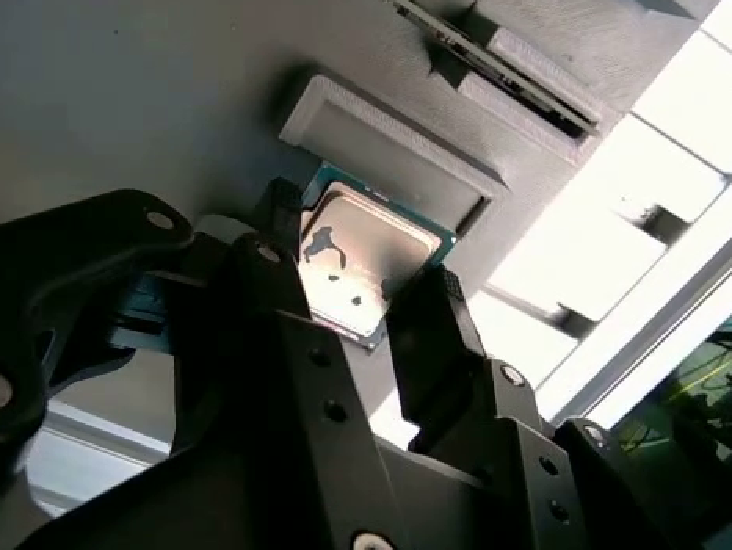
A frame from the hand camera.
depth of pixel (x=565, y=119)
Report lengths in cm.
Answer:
~14.1 cm.
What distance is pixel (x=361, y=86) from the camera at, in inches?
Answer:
~6.1 in.
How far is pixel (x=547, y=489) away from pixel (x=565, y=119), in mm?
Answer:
~84 mm.
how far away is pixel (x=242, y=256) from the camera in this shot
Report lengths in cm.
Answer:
~10.8 cm.
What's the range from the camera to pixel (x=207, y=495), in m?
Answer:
~0.068 m.
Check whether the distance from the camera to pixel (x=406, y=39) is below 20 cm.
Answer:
Yes.
